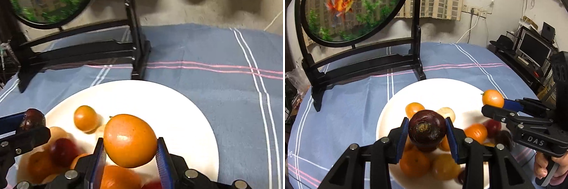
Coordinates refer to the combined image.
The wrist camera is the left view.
Can I get the width of the orange seen at (x=130, y=140) in m? Answer: 0.034 meters
Which lies at the greater depth: the orange seen at (x=130, y=140) or the plate seen at (x=189, y=118)? Answer: the plate
What distance is the dark fruit seen at (x=33, y=122) from the camera at in m? Answer: 0.139 meters
